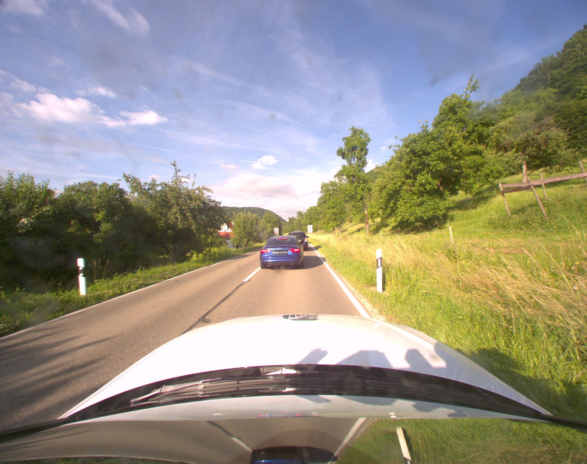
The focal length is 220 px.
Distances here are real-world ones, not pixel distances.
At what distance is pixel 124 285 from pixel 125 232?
4.07m

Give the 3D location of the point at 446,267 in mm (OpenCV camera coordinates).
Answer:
(3811, 935, 5638)

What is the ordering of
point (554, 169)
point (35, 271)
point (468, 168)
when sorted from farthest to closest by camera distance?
point (554, 169) > point (468, 168) > point (35, 271)

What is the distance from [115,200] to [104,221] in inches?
51.9

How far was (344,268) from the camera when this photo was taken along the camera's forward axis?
8.19 m

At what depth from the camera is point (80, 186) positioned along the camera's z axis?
28.0 ft

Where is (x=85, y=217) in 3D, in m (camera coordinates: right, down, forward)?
(-9.00, -0.56, 9.31)

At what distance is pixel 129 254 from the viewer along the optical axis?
30.5 feet

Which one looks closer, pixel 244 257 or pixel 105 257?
pixel 105 257

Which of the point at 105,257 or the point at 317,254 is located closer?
the point at 105,257

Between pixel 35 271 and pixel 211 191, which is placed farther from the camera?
pixel 211 191

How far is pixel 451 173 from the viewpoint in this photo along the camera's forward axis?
14353 millimetres

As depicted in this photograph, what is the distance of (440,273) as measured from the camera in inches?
219

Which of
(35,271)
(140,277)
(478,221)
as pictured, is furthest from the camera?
(478,221)

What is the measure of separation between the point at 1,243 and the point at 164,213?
10.7 meters

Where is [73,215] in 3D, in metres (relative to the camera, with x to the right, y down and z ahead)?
(-8.39, -0.56, 8.22)

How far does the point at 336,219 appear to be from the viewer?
3245 centimetres

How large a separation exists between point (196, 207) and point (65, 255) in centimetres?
764

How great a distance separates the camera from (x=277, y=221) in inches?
2689

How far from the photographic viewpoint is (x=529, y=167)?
2172 centimetres

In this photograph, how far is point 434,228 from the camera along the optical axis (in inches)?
572

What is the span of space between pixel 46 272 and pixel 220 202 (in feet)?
37.4

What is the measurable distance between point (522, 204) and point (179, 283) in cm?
1443
